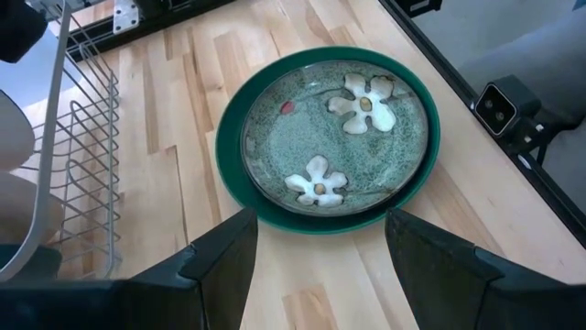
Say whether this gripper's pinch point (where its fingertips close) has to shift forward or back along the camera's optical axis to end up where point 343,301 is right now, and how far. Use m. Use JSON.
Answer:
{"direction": "forward", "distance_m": 0.171}

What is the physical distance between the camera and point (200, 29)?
528mm

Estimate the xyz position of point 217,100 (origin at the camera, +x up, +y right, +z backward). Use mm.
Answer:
(99, -115, -437)

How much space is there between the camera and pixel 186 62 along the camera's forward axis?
491mm

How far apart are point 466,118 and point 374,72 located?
120 mm

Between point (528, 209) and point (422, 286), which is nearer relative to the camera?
point (422, 286)

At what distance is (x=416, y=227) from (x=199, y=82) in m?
0.446

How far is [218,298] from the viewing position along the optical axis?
0.220ft

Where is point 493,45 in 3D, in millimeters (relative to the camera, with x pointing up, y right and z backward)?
(589, 951, -1414)

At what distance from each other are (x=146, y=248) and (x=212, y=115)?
196mm

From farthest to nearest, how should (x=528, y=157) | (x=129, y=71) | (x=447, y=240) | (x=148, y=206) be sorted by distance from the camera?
(x=129, y=71)
(x=148, y=206)
(x=528, y=157)
(x=447, y=240)

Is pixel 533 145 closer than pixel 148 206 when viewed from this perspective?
Yes

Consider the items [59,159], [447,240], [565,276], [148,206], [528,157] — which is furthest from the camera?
[59,159]

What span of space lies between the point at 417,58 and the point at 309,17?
0.627 feet

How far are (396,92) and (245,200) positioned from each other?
0.701 feet

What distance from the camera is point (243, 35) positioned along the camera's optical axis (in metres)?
0.497

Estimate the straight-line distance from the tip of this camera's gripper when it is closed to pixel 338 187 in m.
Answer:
0.211

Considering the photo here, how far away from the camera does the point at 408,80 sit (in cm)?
34.7

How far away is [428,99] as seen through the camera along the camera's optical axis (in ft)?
1.070

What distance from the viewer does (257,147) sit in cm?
35.7

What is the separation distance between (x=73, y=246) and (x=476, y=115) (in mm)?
509

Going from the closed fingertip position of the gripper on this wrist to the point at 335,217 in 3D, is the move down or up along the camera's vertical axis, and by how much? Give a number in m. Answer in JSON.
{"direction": "down", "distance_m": 0.031}

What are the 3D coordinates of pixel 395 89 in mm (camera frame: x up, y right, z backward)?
(93, 118, -351)

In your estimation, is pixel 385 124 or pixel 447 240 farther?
pixel 385 124

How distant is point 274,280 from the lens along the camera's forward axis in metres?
0.302

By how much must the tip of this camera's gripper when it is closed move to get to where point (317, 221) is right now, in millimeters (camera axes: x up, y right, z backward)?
(-34, 11, -187)

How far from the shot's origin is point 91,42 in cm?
51.0
